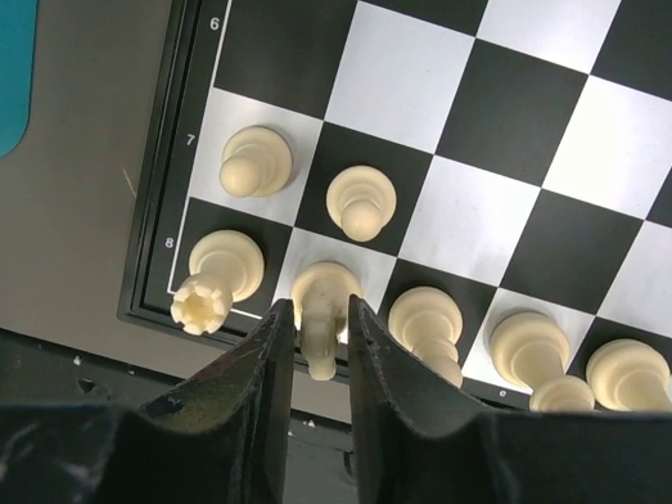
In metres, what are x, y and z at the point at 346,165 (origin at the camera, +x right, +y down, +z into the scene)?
(0.003, -0.027, 0.157)

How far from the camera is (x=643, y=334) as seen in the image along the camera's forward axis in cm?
17.2

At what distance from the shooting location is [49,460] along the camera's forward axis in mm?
33

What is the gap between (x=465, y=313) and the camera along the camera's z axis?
0.172 metres

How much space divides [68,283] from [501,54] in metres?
0.176

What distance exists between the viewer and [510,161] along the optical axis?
0.155 meters

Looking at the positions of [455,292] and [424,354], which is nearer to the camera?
[424,354]

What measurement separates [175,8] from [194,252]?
2.88 inches

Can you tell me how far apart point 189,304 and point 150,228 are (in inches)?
1.68

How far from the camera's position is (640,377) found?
0.161 meters

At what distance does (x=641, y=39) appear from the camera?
0.142 metres

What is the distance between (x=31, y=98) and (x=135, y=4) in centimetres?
5.1

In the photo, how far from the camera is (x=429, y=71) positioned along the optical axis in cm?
14.7

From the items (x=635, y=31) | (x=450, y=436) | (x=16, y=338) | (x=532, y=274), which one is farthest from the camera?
(x=16, y=338)

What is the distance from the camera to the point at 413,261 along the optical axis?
16.7cm

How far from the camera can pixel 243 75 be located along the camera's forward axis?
5.87 inches

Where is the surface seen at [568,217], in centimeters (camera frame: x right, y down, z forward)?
(7.4, -1.1, 16.0)

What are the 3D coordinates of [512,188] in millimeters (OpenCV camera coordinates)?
(55, -20, 157)

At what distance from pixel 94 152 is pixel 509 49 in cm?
14.3

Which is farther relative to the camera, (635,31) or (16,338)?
(16,338)

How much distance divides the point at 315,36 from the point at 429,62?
0.034m

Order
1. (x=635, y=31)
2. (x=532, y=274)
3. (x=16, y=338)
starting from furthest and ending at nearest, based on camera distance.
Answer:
1. (x=16, y=338)
2. (x=532, y=274)
3. (x=635, y=31)

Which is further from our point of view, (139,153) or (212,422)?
(139,153)
